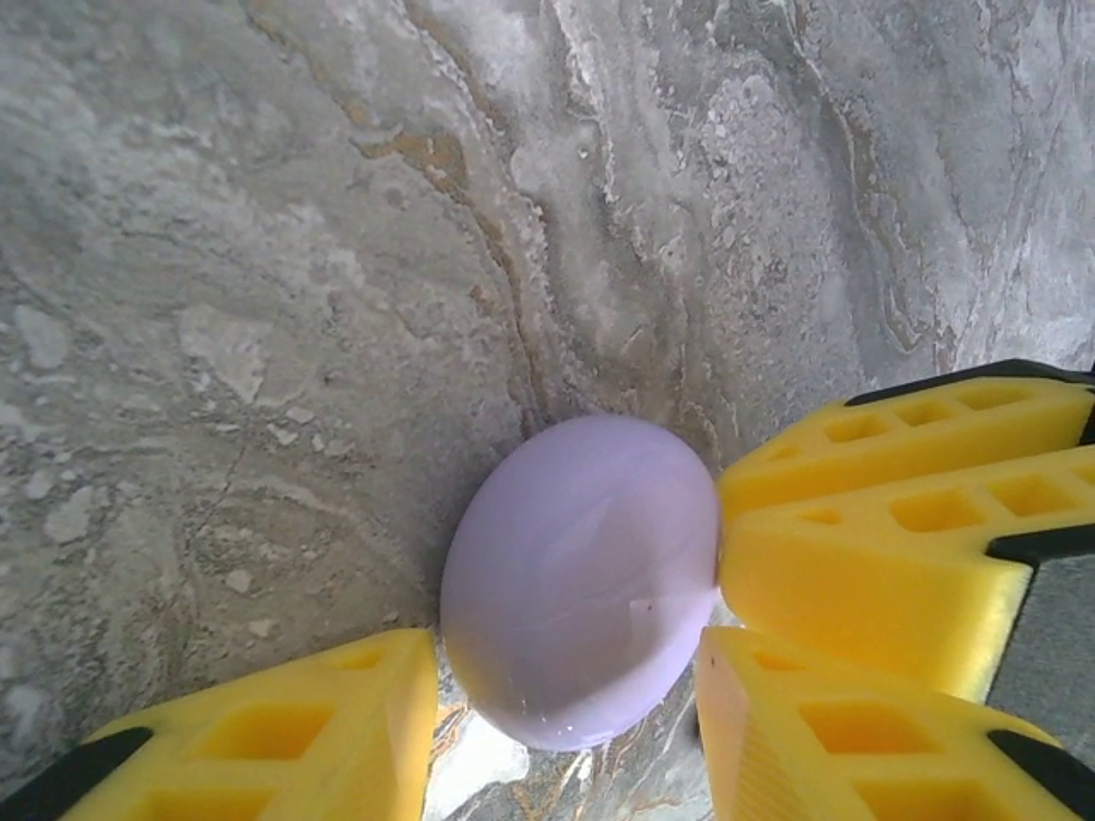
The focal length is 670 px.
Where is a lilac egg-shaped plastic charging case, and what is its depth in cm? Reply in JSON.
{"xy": [584, 573], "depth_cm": 8.5}
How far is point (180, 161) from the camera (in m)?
0.064
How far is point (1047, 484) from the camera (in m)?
0.089
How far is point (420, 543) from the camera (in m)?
0.092
